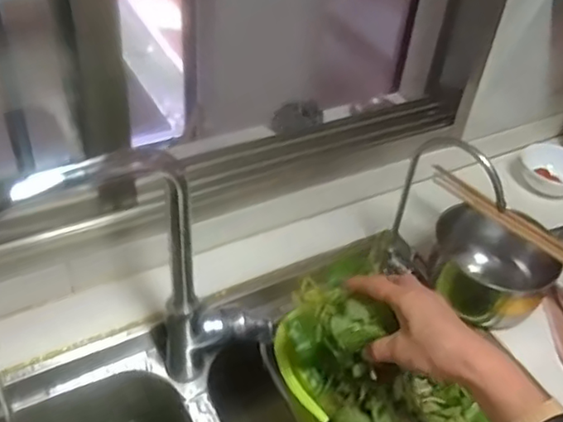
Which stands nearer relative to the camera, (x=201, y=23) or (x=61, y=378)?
(x=61, y=378)

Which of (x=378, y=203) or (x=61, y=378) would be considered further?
(x=378, y=203)

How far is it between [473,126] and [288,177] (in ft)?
1.060

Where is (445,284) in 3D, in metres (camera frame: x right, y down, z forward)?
(0.213, 0.095, 0.796)

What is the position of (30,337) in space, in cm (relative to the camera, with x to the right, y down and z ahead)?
(-29.7, 14.9, 73.4)

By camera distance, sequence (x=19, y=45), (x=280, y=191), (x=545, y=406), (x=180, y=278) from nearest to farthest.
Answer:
(x=545, y=406) < (x=180, y=278) < (x=280, y=191) < (x=19, y=45)

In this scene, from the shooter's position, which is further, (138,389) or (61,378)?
(138,389)

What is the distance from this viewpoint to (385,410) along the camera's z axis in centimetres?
58.4

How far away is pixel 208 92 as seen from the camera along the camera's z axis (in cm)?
192.0

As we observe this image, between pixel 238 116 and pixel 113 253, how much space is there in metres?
1.154

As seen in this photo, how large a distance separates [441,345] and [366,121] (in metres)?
0.574

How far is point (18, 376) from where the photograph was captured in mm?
707

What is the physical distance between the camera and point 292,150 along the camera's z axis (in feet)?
3.324

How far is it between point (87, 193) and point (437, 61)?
0.574 meters

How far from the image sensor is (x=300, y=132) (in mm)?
1003

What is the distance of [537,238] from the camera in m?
0.785

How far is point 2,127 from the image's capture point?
1.780 meters

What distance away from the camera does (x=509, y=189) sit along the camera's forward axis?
107.0 cm

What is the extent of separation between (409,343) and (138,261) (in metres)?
0.402

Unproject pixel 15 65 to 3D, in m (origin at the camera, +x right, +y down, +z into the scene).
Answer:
(-0.738, -0.403, 1.693)

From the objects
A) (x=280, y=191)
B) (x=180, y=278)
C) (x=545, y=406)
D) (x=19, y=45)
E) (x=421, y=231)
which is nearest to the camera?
(x=545, y=406)

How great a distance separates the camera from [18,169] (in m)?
1.839

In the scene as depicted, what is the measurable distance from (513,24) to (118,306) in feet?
2.328
